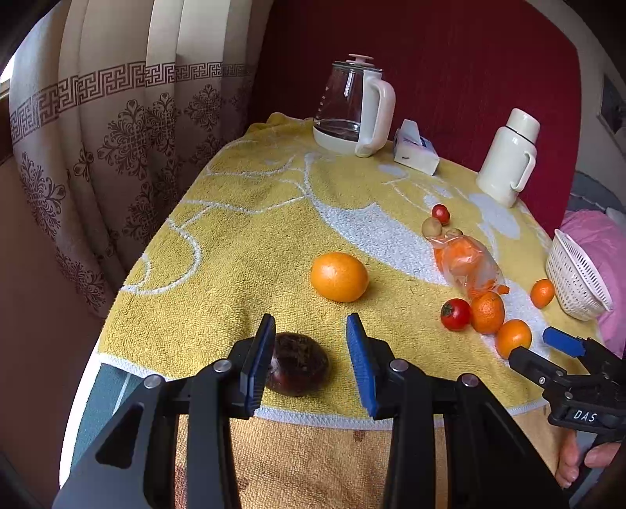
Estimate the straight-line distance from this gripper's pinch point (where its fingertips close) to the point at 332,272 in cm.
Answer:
5.2

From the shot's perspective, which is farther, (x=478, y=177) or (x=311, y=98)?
(x=311, y=98)

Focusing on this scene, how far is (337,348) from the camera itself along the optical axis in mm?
156

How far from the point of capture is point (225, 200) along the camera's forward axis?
262 mm

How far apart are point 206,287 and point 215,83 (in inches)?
25.99

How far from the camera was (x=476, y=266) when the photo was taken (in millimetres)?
185

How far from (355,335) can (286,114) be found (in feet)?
3.473

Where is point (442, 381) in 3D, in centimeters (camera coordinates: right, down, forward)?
(4.8, 4.5, 7.0)

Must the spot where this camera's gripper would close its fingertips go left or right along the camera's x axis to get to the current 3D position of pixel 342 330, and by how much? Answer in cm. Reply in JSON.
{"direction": "right", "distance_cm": 2.3}

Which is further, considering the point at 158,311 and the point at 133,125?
the point at 133,125

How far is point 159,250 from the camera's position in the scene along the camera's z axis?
19.1cm

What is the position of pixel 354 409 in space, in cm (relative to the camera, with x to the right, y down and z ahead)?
(2.7, 9.3, 12.6)

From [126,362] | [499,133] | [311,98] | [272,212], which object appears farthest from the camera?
[311,98]

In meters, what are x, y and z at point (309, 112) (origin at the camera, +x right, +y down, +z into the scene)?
(-0.005, -0.622, 0.897)

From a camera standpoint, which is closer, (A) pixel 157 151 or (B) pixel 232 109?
(A) pixel 157 151

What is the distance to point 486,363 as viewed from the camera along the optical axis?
15.3 cm

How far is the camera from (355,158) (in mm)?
419

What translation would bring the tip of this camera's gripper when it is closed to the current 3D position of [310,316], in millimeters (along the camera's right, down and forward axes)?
(0, 8, 41)

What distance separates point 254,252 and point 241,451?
0.523 feet

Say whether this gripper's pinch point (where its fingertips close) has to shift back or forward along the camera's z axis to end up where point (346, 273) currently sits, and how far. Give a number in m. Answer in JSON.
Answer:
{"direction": "forward", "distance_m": 0.042}

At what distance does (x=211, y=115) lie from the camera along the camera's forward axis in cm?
58.0

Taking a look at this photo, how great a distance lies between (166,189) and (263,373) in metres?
0.560

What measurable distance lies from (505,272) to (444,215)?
123mm

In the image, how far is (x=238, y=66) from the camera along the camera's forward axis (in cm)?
61.8

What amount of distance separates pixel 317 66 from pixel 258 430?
3.687 feet

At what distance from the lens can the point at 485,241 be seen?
0.298 meters

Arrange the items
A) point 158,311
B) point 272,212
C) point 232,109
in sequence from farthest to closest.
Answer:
1. point 232,109
2. point 272,212
3. point 158,311
